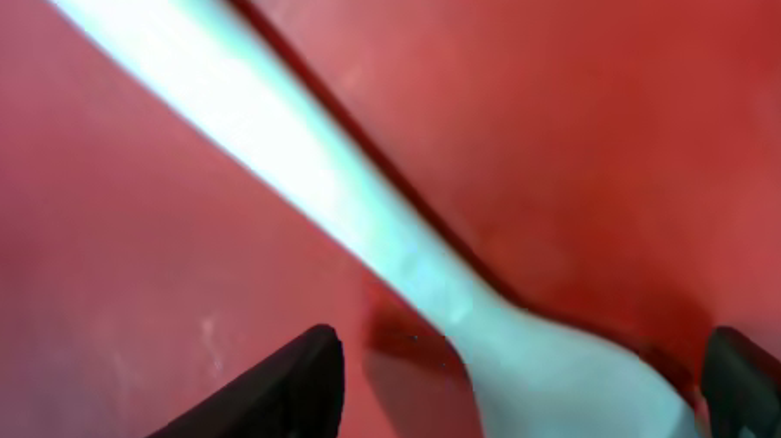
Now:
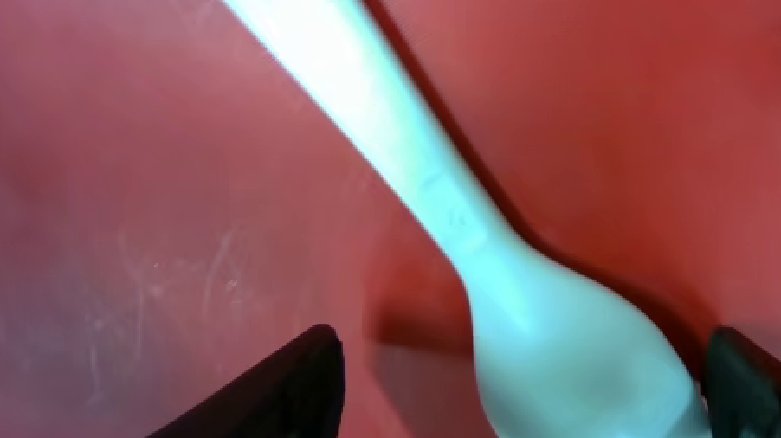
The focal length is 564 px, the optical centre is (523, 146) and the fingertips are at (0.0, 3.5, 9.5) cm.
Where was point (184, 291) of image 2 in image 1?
[168, 372]
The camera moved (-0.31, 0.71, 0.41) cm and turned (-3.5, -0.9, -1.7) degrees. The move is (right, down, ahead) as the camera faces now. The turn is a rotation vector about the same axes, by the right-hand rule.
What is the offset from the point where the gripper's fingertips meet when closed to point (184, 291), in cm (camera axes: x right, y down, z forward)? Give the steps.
Match in image 1: (168, 372)
Lens distortion: small
Corrected for the turn = (168, 372) rotated by (3.5, 0.9, 1.7) degrees = (182, 321)
Shift in y = 321 - 291 = 30 px
Pixels from centre = 321 - 146 = 175 px
Depth = (focal length · move down - pixels from centre · move ahead) / shift = (564 · 0.71 - 175 · 0.41) / 30 = (400.44 - 71.75) / 30 = 328.69 / 30 = 11.0 cm
Right of the camera = (x - centre x) · depth / focal length = (184 - 523) · 11.0 / 564 = -6.6 cm
Down from the camera = (y - centre y) · depth / focal length = (291 - 146) · 11.0 / 564 = 2.8 cm
Offset = (right, down, depth) - fingertips = (-6.6, 2.8, 11.0) - (0.0, 3.5, 9.5) = (-6.6, -0.7, 1.5) cm
Between the fingers? no
